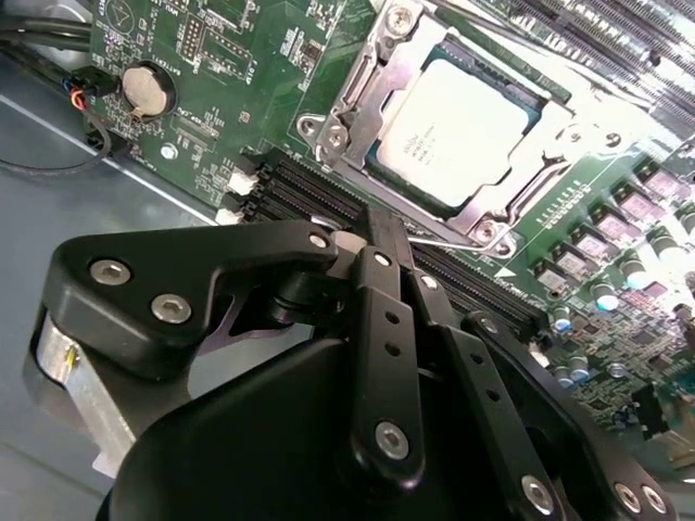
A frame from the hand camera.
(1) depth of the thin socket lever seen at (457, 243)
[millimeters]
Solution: 182mm
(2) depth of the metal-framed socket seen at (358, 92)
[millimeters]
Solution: 153mm
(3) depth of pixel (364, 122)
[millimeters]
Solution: 157mm
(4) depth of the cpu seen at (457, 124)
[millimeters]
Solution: 148mm
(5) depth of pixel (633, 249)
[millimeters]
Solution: 165mm
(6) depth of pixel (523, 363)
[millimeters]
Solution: 107mm
